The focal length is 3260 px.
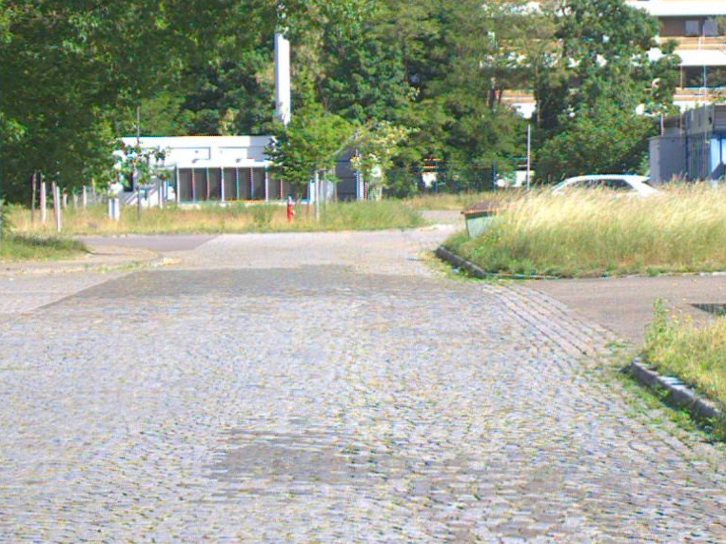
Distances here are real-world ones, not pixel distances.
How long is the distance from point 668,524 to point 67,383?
9.94m

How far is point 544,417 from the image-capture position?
21074mm

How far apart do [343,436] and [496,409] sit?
3.03 meters

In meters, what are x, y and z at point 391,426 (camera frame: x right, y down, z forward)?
(0.18, 0.94, 20.03)

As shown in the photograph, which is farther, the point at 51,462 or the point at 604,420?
the point at 604,420

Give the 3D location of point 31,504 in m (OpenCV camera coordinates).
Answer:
(-1.53, 1.06, 15.05)

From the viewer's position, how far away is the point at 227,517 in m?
14.4

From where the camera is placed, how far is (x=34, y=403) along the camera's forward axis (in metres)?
22.0

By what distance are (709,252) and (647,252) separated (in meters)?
0.96

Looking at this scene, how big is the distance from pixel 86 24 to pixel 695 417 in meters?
47.6

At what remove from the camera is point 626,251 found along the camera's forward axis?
50.8m

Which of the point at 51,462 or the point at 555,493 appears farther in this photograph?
the point at 51,462

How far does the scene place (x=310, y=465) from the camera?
1690 centimetres

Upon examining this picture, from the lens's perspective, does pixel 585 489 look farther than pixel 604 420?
No

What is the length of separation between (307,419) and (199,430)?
1047mm

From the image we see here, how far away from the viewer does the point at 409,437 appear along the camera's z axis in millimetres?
19092

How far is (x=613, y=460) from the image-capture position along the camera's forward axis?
1775 centimetres

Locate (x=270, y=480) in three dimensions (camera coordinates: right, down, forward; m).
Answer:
(-0.45, 1.02, 16.07)

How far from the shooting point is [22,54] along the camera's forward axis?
222 ft

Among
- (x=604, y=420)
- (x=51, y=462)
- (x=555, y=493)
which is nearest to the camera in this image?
(x=555, y=493)

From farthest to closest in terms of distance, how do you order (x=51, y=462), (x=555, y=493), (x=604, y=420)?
1. (x=604, y=420)
2. (x=51, y=462)
3. (x=555, y=493)

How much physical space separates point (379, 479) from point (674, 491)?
1478mm

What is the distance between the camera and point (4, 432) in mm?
19497
